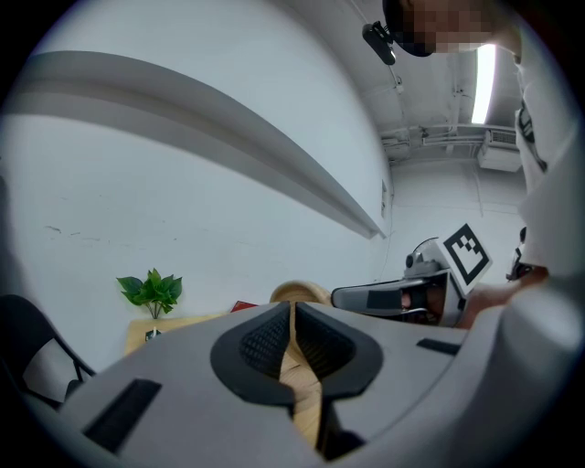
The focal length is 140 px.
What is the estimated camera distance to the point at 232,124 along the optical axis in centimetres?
42.9

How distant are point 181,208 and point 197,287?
0.30 m

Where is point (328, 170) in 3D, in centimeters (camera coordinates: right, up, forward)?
(19.3, 34.4, 69.9)

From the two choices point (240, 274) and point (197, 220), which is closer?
point (197, 220)

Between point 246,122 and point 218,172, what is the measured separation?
21.5 cm

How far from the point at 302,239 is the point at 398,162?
3163 mm

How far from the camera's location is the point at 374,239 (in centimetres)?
205.4

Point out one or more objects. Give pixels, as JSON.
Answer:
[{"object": "lid", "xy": [297, 291]}]

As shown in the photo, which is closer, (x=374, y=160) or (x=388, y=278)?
(x=374, y=160)

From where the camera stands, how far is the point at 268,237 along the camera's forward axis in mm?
665

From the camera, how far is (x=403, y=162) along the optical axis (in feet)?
7.59

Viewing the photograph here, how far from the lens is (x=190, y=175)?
398 millimetres

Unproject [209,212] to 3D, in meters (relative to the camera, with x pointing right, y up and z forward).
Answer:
(-0.309, 0.079, 0.465)

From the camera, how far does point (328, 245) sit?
3.533ft

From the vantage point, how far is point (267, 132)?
465 mm

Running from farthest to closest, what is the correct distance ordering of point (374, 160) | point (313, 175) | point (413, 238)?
point (413, 238), point (374, 160), point (313, 175)

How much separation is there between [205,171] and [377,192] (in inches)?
72.11

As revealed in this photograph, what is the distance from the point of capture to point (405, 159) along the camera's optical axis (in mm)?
2198
